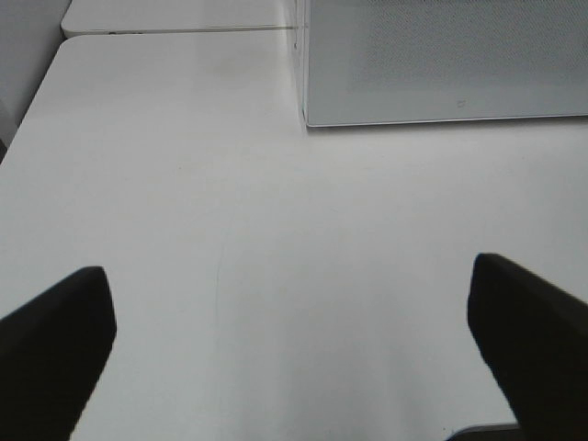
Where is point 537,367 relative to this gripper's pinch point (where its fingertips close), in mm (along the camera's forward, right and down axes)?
(-26, 51, 3)

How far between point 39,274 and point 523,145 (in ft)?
1.710

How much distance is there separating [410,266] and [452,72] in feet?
0.705

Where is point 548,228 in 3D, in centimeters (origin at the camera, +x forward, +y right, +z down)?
(44.7, 25.0, 2.7)

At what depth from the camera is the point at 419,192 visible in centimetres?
47.8

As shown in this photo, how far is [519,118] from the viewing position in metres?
0.540

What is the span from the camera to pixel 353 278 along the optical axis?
0.413 meters

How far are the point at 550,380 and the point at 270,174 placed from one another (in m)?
0.419

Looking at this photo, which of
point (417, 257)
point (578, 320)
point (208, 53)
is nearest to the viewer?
point (578, 320)

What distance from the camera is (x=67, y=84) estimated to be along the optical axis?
0.605 metres

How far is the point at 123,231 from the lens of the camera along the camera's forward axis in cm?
44.9

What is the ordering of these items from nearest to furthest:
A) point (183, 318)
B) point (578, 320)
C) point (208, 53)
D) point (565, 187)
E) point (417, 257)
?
point (578, 320), point (183, 318), point (417, 257), point (565, 187), point (208, 53)

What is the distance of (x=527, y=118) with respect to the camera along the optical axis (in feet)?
1.781

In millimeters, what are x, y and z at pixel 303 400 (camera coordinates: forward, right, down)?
(346, 9, 151)

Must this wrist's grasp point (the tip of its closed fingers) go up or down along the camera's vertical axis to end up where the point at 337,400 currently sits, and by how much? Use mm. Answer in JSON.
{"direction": "down", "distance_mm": 120}

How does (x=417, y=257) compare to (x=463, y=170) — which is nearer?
(x=417, y=257)

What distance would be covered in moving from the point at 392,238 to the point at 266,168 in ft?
0.519

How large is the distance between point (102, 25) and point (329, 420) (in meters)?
0.642

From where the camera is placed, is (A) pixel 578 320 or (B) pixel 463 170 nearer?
(A) pixel 578 320

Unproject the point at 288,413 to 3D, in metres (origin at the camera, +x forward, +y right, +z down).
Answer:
(0.340, -0.002, 0.159)

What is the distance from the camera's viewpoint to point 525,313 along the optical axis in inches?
3.88

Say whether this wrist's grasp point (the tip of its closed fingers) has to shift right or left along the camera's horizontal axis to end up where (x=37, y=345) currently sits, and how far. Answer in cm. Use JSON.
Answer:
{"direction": "left", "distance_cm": 4.9}

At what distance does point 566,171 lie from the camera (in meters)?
0.495

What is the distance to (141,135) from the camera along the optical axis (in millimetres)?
541

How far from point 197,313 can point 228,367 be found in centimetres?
5.5

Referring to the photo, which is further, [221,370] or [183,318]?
[183,318]

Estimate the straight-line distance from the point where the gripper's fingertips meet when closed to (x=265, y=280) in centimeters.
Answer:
29.6
